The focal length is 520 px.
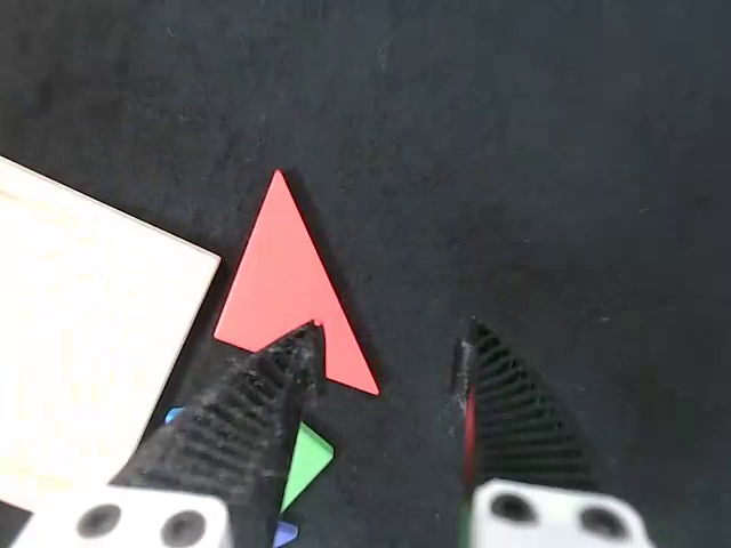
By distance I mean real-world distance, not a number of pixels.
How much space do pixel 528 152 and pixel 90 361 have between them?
18.8 cm

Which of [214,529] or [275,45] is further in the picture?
[275,45]

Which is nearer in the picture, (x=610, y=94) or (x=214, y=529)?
(x=214, y=529)

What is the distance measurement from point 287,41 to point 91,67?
0.071 metres

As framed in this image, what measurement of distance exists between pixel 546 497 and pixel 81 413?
0.183m

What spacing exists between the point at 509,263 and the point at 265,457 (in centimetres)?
15.0

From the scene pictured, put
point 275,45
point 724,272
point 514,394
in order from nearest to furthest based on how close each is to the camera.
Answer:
point 514,394 < point 275,45 < point 724,272

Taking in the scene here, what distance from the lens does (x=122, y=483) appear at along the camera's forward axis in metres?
0.081

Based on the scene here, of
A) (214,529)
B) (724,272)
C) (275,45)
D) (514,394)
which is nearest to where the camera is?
(214,529)

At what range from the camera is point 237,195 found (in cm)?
19.8

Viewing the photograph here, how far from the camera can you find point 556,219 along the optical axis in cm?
21.2

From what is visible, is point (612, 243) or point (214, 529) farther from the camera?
point (612, 243)

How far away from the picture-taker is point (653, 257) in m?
0.218

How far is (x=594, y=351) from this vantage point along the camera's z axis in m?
0.220

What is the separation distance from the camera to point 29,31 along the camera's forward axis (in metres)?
0.185

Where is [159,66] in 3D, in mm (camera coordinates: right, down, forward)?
(-73, -73, 190)

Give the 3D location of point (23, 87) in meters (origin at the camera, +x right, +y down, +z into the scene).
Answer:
(-0.121, -0.064, 0.187)

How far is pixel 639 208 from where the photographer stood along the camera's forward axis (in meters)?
0.215

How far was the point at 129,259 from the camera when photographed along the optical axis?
195 mm

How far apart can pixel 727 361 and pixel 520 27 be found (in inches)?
6.64

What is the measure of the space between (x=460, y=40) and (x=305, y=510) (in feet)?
0.650

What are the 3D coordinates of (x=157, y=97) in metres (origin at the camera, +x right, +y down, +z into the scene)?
(-0.074, -0.062, 0.191)

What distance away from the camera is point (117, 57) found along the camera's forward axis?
0.189 m
